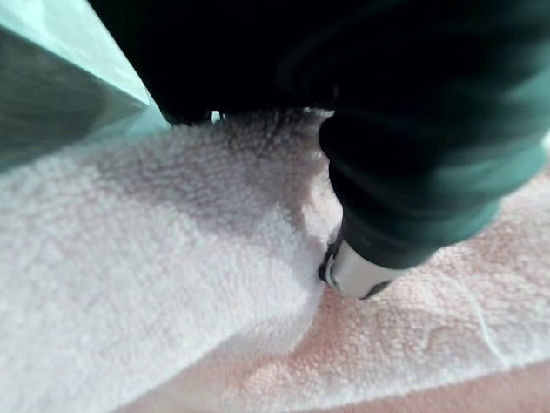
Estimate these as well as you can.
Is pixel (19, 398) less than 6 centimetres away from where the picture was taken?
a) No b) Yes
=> a) No
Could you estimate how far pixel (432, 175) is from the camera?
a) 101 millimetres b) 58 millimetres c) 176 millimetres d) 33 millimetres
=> b) 58 millimetres
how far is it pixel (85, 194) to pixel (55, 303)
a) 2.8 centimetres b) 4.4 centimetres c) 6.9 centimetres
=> b) 4.4 centimetres
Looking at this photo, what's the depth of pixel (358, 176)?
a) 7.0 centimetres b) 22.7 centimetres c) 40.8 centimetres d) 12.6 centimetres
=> a) 7.0 centimetres
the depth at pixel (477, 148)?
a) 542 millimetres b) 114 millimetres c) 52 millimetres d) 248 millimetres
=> c) 52 millimetres
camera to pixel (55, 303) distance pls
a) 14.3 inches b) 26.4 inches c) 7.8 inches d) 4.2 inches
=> d) 4.2 inches
